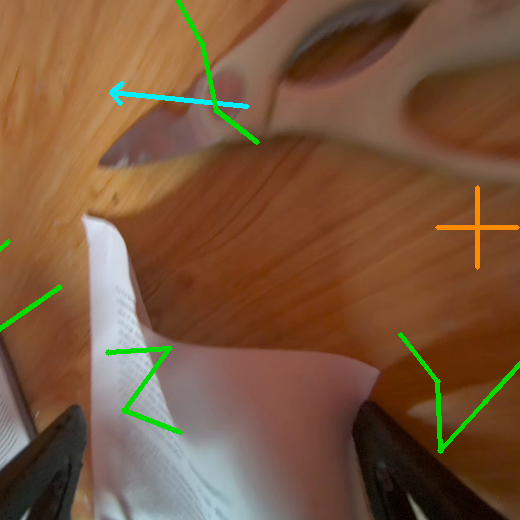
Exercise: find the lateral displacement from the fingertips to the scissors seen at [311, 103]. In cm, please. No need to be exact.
From here, 3 centimeters to the right.
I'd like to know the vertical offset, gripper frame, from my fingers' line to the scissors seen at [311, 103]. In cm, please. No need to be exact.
9 centimeters up.
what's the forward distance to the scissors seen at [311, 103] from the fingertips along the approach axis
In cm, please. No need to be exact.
Around 3 centimeters to go.
